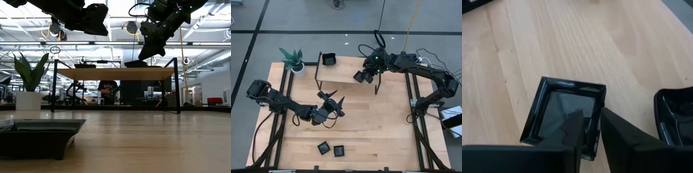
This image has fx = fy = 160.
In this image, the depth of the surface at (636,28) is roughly 7 in.
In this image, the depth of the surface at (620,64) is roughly 7 in.
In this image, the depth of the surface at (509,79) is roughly 14 in.
